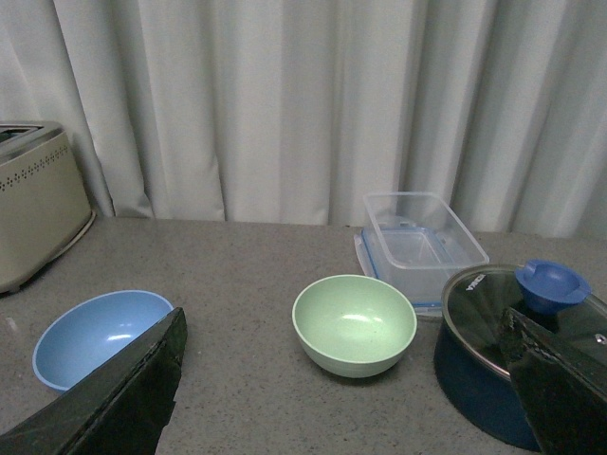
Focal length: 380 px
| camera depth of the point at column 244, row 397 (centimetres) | 39.2 |
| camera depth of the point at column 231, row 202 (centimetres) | 70.1 |
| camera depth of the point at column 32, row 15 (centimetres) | 53.4 |
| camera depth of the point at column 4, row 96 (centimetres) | 61.1 |
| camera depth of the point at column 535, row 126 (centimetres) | 60.5 |
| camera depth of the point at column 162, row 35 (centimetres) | 53.4 |
